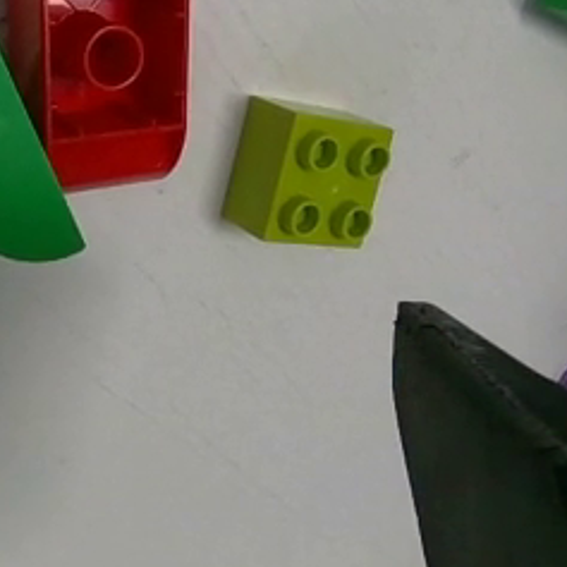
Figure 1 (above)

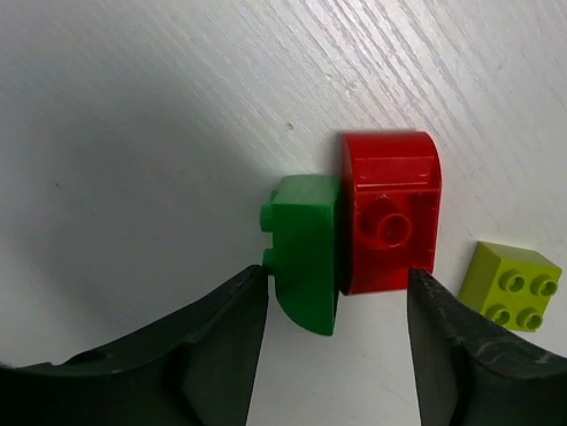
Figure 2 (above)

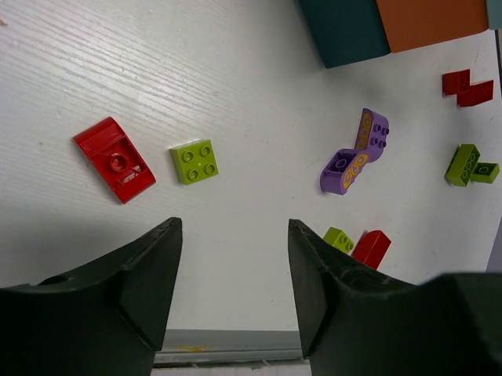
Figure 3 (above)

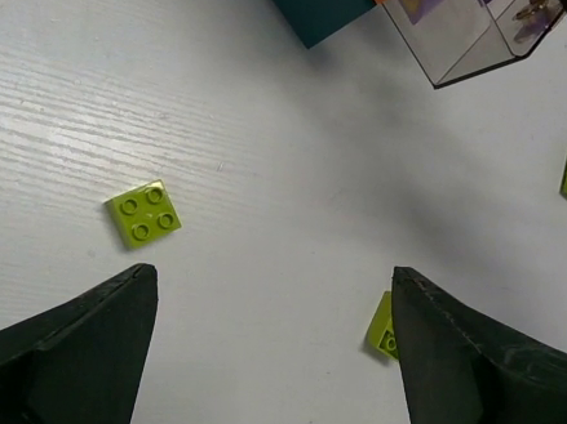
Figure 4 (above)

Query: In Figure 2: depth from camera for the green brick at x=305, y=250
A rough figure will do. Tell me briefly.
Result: 14 cm or so.
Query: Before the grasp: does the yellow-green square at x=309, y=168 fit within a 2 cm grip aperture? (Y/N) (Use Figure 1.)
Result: N
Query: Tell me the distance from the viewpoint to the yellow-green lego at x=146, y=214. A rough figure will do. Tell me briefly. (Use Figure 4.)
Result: Maybe 29 cm.
